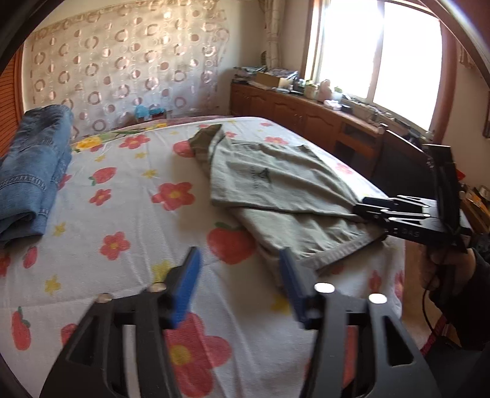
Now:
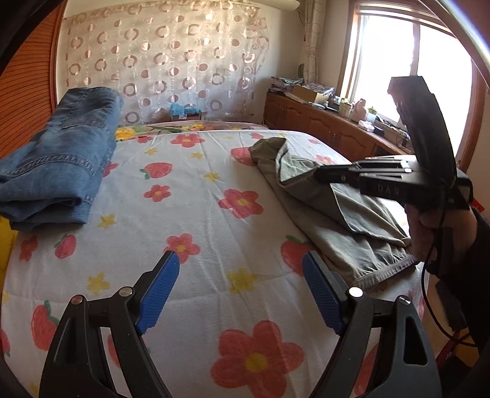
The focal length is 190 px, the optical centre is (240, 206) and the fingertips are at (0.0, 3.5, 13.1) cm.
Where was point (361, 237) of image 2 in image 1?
[306, 216]
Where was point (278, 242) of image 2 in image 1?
[205, 230]
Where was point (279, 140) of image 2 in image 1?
[216, 126]
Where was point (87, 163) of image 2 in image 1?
[37, 180]
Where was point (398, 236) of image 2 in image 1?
[355, 211]
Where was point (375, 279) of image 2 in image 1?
[320, 261]
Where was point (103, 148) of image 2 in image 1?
[51, 163]
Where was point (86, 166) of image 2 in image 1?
[37, 182]
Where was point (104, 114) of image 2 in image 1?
[53, 131]
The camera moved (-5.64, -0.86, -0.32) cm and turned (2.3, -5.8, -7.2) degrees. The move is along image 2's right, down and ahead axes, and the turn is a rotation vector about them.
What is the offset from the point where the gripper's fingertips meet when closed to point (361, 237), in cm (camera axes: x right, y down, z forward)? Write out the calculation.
In image 1: (306, 216)
Lens distortion: too large to triangulate
Depth ≈ 18.9 cm
Right of the camera ≈ 14.3 cm
Down from the camera ≈ 3.7 cm
Offset = (right, down, depth) - fingertips = (14.3, 3.7, 18.9) - (0.0, 3.5, 13.1) = (14.3, 0.2, 5.8) cm
Between the fingers? no
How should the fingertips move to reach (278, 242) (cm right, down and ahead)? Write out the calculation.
In image 1: (205, 230)
Lens distortion: small
With the camera's turn undone = (205, 230) rotated by (-2.3, 5.8, 7.2) degrees = (221, 234)
Shift in x = 221 - 278 = -57 px
Pixels from centre = 221 - 240 = -19 px
Depth = (focal length · move right - pixels from centre · move ahead) / shift = (190 · (-5.64) - (-19) · (-0.32)) / (-57) = (-1071.6 - 6.08) / (-57) = -1077.68 / (-57) = 18.9 cm
Right of the camera ≈ 3.9 cm
Down from the camera ≈ 3.7 cm
Offset = (right, down, depth) - fingertips = (3.9, 3.7, 18.9) - (0.0, 3.5, 13.1) = (3.9, 0.2, 5.8) cm
Between the fingers? no
